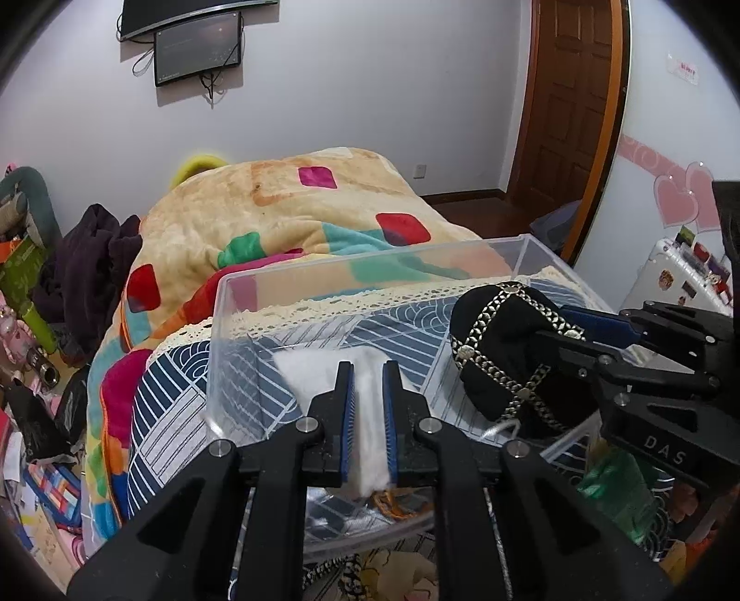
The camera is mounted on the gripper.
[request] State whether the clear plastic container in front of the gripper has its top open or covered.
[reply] Open at the top
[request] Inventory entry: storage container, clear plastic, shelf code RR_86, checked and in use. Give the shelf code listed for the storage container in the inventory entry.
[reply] The shelf code listed is RR_86.
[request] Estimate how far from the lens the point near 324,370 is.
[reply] 5.6 inches
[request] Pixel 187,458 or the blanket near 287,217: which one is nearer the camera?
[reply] pixel 187,458
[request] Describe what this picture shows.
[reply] A black gripper reaches toward a white cloth-like item at a clear plastic container in a cluttered bedroom, while a second gripper on the right is at a black item with chain trim.
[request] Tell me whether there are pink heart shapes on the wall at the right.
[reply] Yes, there are pink heart shapes on the wall at the right.
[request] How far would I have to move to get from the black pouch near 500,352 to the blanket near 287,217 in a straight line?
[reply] 18.1 inches
